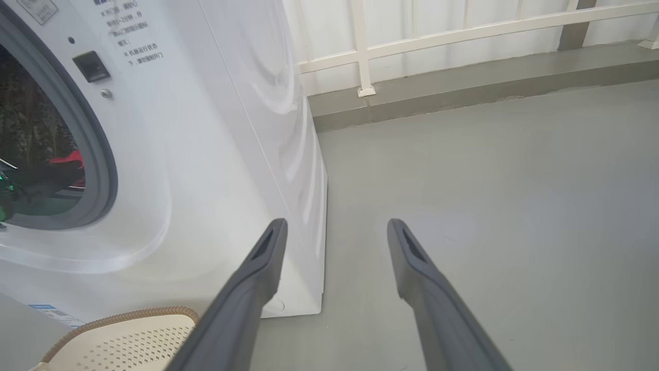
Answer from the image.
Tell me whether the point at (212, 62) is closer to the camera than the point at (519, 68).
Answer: yep
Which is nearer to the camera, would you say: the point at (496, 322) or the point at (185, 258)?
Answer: the point at (185, 258)
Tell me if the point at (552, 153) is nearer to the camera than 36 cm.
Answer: nope
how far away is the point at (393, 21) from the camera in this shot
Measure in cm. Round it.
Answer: 83 cm
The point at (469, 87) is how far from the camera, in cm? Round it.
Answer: 83 cm
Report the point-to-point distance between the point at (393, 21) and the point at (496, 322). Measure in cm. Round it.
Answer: 88 cm
